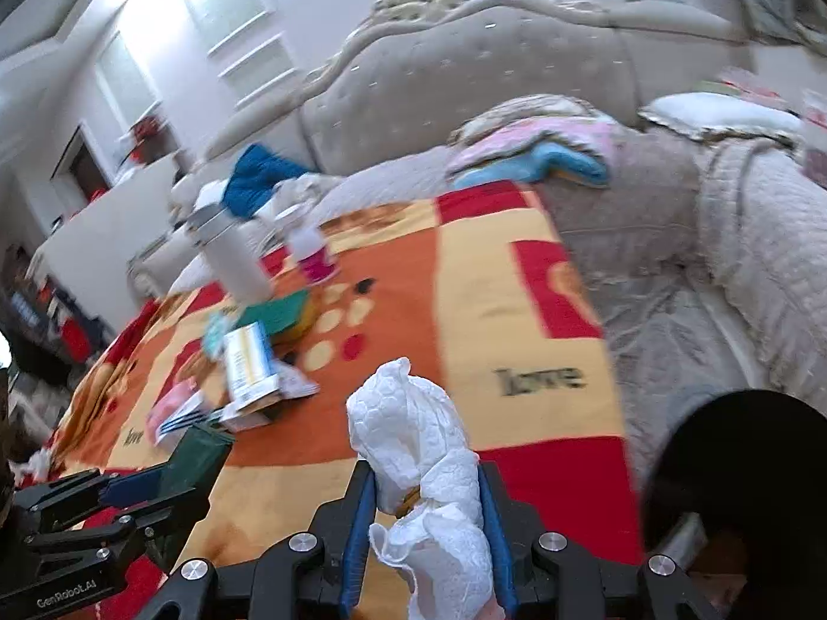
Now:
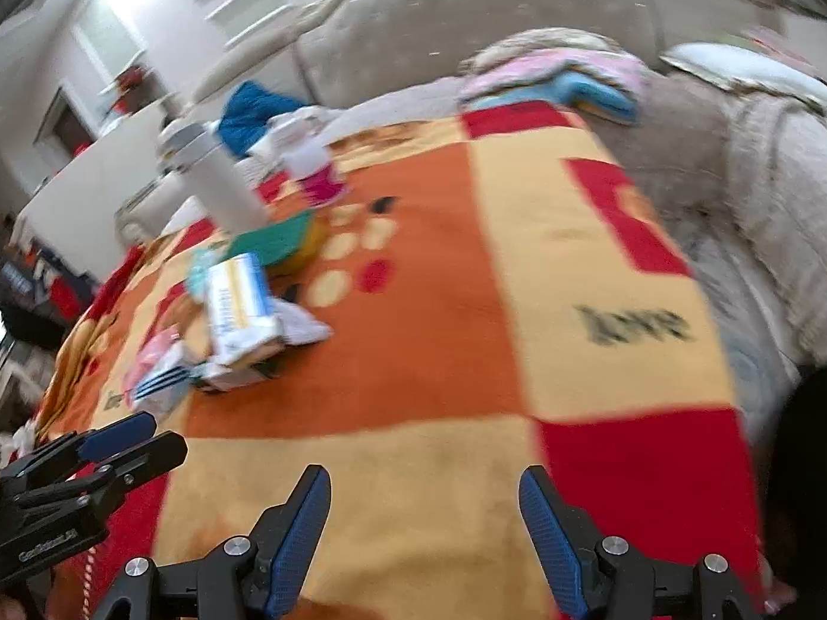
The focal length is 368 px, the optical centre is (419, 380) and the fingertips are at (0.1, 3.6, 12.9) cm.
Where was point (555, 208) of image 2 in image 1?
[495, 290]
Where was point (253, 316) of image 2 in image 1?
[261, 376]
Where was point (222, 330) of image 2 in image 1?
[236, 386]
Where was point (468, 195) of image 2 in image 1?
[429, 280]
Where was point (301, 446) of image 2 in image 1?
[294, 472]
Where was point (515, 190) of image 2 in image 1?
[468, 274]
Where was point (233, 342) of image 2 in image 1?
[245, 394]
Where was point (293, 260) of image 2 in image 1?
[291, 331]
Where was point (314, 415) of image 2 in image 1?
[304, 449]
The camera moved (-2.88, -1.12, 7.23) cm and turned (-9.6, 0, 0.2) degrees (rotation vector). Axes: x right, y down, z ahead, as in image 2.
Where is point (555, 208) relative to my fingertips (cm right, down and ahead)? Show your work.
Match in image 1: (495, 290)
Lens distortion: too large to triangulate
Depth by eye ≈ 22.5 cm
Right of the camera ≈ 9.6 cm
Down from the camera ≈ -12.0 cm
Offset = (right, down, depth) - fingertips = (9.6, -12.0, 22.5) - (0.1, 3.6, 12.9) = (9.5, -15.6, 9.6) cm
Between the fingers? no
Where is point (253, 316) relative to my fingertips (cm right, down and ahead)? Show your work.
Match in image 1: (261, 376)
Lens distortion: small
With the camera's turn undone = (261, 376) rotated by (9.6, 0, -0.2) degrees = (258, 314)
Disparity in x = 258 - 253 = 5 px, too small to triangulate
Depth by eye ≈ 20.8 cm
Right of the camera ≈ -10.2 cm
Down from the camera ≈ -3.9 cm
Offset = (right, down, depth) - fingertips = (-10.2, -3.9, 20.8) - (0.1, 3.6, 12.9) = (-10.3, -7.5, 7.9) cm
Between the fingers? no
